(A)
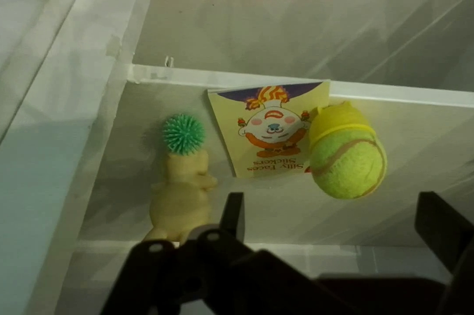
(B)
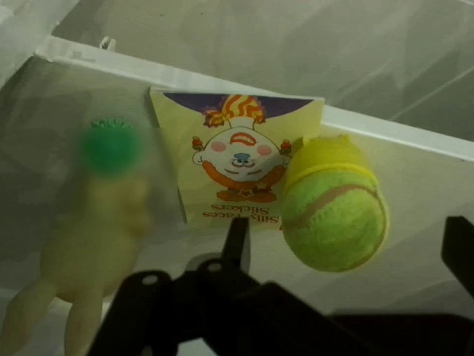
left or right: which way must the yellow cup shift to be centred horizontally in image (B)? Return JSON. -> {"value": "left"}
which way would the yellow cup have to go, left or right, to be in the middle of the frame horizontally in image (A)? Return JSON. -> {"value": "left"}
